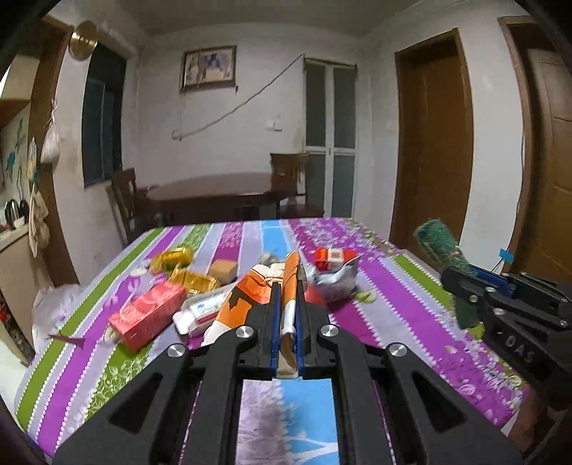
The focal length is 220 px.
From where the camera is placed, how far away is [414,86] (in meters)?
1.581

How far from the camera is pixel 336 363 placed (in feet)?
0.205

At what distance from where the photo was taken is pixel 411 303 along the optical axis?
32.6 centimetres

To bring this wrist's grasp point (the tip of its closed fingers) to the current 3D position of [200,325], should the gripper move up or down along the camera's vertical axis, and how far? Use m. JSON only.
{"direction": "down", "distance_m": 0.086}

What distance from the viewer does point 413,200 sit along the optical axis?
203.9 cm

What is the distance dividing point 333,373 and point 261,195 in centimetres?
116.7

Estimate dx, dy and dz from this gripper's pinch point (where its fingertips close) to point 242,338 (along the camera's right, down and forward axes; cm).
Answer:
(-1.6, 0.1, -5.9)

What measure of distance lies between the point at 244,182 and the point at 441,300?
1.464 meters

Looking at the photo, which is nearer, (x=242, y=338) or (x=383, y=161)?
(x=242, y=338)

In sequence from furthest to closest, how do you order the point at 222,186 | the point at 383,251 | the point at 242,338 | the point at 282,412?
the point at 222,186 → the point at 383,251 → the point at 282,412 → the point at 242,338

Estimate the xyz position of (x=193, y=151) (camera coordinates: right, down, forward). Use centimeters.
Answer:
(-100.9, -91.5, 206.4)

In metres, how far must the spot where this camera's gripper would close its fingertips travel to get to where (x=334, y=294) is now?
0.222

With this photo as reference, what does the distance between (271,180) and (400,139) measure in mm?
1377

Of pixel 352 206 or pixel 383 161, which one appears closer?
pixel 383 161

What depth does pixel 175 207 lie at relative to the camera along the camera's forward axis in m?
1.132

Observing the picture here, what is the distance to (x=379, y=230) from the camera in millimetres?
2433

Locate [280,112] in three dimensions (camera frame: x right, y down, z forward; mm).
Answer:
(-82, -1340, 2091)

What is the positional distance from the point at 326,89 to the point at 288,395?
273.0cm

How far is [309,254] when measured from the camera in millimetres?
517

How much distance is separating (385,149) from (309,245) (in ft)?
6.907

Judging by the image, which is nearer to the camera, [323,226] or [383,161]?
[323,226]

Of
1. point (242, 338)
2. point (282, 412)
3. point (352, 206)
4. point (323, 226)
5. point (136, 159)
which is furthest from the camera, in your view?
point (352, 206)

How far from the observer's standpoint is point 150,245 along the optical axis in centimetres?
55.9

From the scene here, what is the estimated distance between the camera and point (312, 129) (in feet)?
7.441

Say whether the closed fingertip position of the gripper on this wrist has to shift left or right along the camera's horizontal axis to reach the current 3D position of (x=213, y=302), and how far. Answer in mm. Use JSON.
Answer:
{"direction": "left", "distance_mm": 110}

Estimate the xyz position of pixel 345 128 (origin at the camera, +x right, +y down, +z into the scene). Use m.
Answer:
(0.689, -1.299, 2.329)

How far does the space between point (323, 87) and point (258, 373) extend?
8.965 feet
